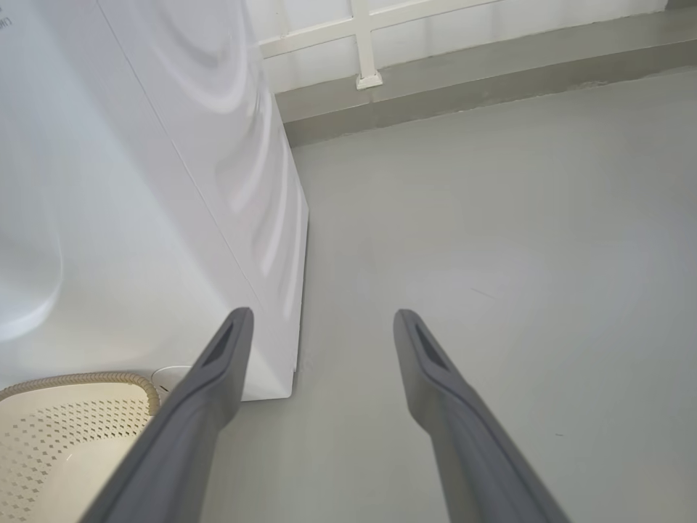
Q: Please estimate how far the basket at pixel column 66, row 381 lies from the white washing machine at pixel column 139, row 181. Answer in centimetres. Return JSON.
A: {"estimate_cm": 34.2}
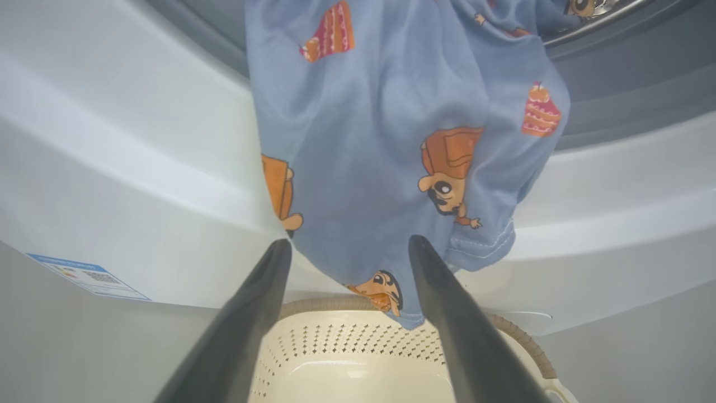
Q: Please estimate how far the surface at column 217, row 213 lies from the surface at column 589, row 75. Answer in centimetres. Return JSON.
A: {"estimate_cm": 21.6}
